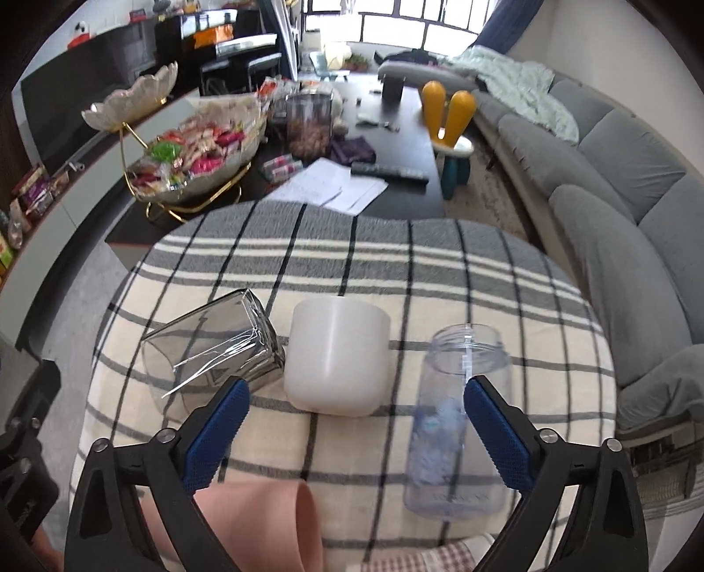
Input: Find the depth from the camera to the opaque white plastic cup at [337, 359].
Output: Looks like 0.151m.
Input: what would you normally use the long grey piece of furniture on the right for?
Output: sitting or lounging on
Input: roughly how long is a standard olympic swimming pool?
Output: an olympic swimming pool is 50 metres long.
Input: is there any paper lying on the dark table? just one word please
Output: yes
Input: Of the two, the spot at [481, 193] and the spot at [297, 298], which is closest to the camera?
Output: Looks like the spot at [297, 298].
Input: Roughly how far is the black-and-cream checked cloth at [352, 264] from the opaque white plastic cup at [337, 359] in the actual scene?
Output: That's roughly 0.123m.
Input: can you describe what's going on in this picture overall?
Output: a two-fingered gripper with blue pads is reaching over a surface covered with a checked cloth, where a few cups and containers are sitting or lying. behind it there's a dark table with papers, a remote and a tray of wrapped sweets. a long grey sofa runs along the right side, with a bright window at the back.
